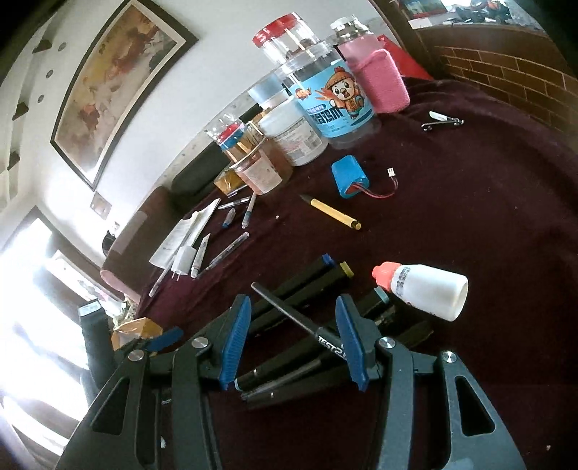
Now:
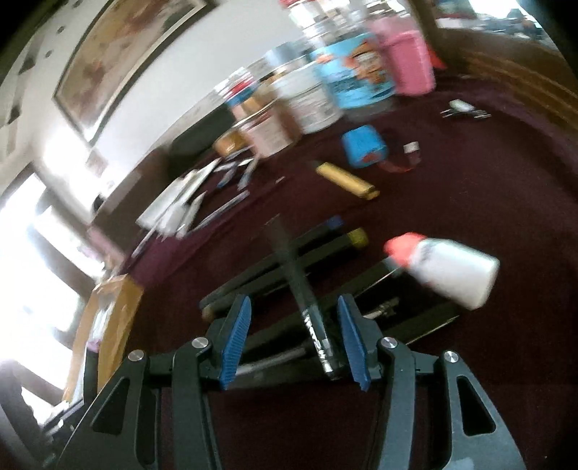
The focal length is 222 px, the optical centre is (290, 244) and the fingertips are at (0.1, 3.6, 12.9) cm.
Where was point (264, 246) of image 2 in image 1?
[269, 281]
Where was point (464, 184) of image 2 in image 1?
[443, 201]
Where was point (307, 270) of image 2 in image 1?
[307, 302]
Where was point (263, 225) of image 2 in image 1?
[266, 262]
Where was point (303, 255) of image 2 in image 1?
[303, 289]
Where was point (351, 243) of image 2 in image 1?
[344, 273]
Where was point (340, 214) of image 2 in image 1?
[332, 247]
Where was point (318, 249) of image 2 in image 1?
[316, 282]
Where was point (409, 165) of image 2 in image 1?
[391, 189]
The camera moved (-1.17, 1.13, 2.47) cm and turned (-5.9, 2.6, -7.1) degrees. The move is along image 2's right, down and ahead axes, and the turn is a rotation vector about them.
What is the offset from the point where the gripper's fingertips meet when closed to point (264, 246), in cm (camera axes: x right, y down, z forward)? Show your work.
In image 1: (269, 281)
Lens distortion: small
Corrected for the turn = (269, 281) rotated by (5.9, -2.6, 7.1) degrees = (256, 255)
Parallax in y = 255 - 246 = 9 px, too small to triangulate
Depth ≈ 21.8 cm
Right of the camera = (x - centre x) × depth / focal length = (264 - 290) × 21.8 / 222 = -2.6 cm
Down from the camera = (y - centre y) × depth / focal length = (246 - 244) × 21.8 / 222 = 0.2 cm
Offset = (right, down, depth) - fingertips = (-2.6, 0.2, 21.8) - (0.1, 3.6, 12.9) = (-2.7, -3.4, 8.9) cm
Would the fingertips close on that exact spot? no
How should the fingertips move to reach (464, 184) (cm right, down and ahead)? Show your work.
In image 1: (443, 201)
Lens distortion: too large to triangulate
Depth ≈ 13.7 cm
Right of the camera ≈ 14.3 cm
Down from the camera ≈ -4.9 cm
Offset = (right, down, depth) - fingertips = (14.3, -4.9, 13.7) - (0.1, 3.6, 12.9) = (14.2, -8.5, 0.8) cm
Would the fingertips close on that exact spot? no
